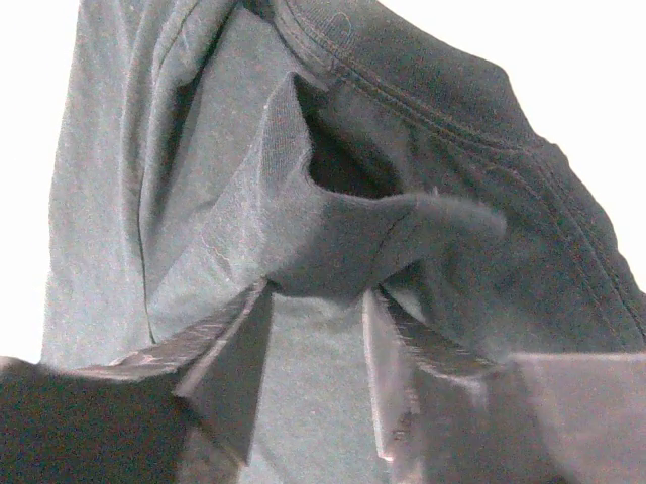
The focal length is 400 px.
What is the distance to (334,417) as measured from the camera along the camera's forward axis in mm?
210

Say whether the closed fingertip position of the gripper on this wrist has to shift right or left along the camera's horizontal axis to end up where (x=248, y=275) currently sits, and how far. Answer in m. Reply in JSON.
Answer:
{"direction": "left", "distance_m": 0.027}

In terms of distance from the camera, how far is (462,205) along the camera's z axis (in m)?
0.122

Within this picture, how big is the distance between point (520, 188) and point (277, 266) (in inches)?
3.22

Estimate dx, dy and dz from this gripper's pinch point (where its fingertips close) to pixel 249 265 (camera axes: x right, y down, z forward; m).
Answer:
(-0.026, -0.009, 0.001)

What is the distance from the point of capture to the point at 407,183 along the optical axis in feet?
0.447

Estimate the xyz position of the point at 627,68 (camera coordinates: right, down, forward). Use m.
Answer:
(0.077, -0.045, 0.102)

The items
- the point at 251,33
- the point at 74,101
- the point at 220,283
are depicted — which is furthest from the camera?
the point at 74,101

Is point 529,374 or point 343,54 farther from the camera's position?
point 343,54

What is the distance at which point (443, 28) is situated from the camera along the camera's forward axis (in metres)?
0.123

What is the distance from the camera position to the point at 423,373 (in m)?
0.063

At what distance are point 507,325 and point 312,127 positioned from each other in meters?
0.099

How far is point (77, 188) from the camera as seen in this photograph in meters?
0.267

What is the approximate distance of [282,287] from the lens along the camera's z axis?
0.150m

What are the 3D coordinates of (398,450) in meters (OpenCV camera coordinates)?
(0.012, 0.039, 0.072)

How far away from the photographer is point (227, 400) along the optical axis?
0.085 m

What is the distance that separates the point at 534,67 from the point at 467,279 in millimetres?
70

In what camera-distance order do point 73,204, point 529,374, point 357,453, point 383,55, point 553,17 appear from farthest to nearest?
point 73,204
point 357,453
point 383,55
point 553,17
point 529,374

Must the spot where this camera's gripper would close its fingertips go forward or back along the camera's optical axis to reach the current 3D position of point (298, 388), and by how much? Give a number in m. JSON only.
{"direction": "forward", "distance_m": 0.069}

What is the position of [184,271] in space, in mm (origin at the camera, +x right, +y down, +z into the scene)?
(-77, 17, 208)

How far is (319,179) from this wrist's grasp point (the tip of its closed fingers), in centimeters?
4.1

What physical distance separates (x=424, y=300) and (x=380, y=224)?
0.052 meters

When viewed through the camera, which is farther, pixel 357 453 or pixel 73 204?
pixel 73 204

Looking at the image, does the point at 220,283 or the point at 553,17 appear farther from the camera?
the point at 220,283

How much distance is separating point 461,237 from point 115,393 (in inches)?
4.24

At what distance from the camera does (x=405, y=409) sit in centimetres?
6.3

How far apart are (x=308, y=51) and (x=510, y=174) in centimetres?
8.1
